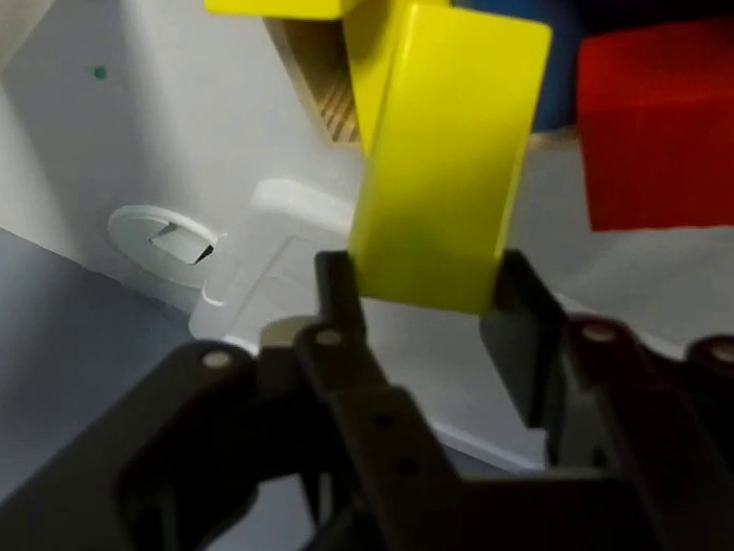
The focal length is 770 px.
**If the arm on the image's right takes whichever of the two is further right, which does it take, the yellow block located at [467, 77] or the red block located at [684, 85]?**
The red block

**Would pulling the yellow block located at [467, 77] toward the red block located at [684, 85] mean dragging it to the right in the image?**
Yes

